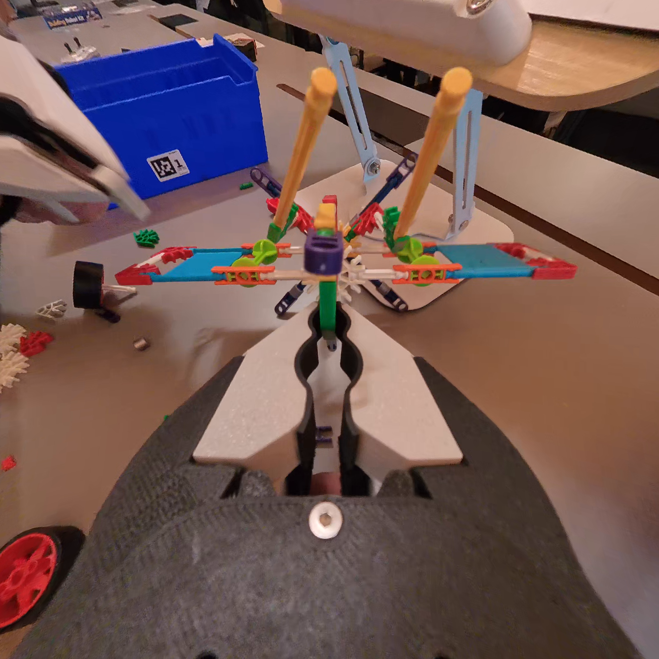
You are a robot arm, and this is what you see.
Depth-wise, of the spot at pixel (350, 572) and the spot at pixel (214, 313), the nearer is the spot at pixel (350, 572).
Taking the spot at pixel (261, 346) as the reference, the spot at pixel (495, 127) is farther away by 31.3 cm.
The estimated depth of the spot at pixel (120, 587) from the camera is 4.2 cm.
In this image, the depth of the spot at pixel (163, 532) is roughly 4.8 cm.
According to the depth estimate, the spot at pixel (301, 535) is 4.7 cm from the camera.
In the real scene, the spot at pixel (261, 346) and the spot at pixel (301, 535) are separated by 6.2 cm, point to point.
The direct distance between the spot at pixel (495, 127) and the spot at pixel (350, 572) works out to 55.5 cm.
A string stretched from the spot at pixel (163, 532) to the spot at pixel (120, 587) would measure 0.8 cm.
